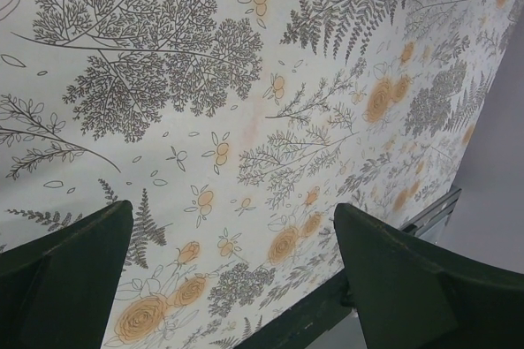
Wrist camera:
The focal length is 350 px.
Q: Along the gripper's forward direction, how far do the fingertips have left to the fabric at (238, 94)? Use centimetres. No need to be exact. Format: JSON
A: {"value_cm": 10}
